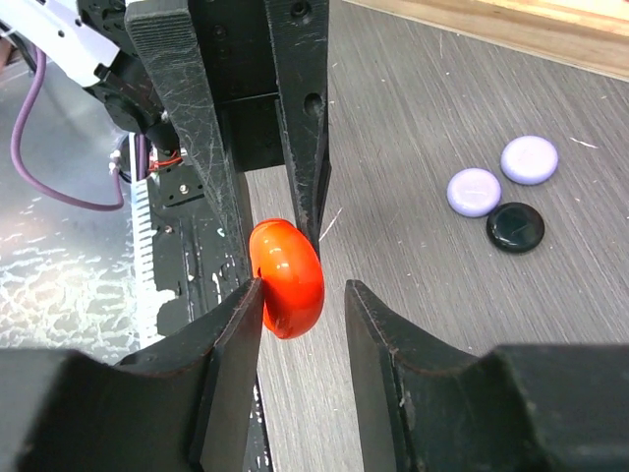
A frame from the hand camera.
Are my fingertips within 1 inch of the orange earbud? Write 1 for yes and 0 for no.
1
